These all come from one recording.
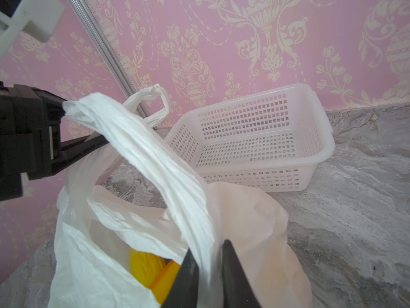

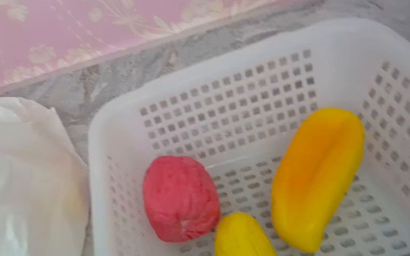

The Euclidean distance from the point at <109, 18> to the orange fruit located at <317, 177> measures thirty-seven centimetres.
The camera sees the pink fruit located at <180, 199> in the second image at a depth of thirty-one centimetres.
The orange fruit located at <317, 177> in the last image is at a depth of thirty-two centimetres.
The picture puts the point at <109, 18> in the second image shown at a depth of fifty-three centimetres.
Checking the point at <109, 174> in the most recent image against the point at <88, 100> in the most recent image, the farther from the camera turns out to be the point at <88, 100> in the most recent image.
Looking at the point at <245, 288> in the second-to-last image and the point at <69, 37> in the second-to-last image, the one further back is the point at <69, 37> in the second-to-last image.
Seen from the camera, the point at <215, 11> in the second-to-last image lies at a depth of forty-six centimetres.
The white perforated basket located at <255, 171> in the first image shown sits twenty-eight centimetres from the camera.
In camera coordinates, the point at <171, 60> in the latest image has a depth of fifty-two centimetres.
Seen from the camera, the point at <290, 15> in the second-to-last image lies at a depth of forty centimetres.
